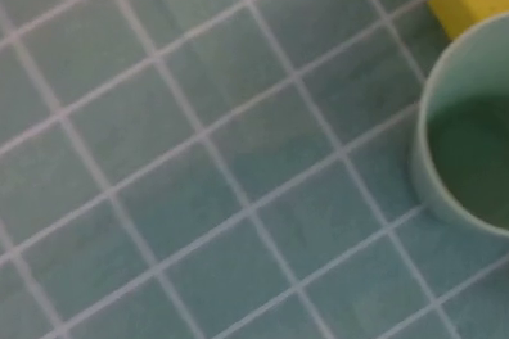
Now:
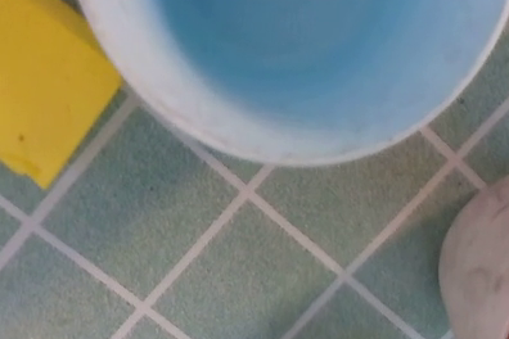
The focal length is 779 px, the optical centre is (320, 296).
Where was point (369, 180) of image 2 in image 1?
out of view
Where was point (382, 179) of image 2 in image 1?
out of view
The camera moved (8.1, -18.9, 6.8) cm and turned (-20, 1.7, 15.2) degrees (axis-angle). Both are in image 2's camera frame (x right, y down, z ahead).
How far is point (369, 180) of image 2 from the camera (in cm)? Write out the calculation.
In image 1: out of view, so can't triangulate
Depth by eye ≈ 23.6 cm
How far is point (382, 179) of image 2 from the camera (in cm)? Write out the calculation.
In image 1: out of view, so can't triangulate
Depth by eye ≈ 23.7 cm
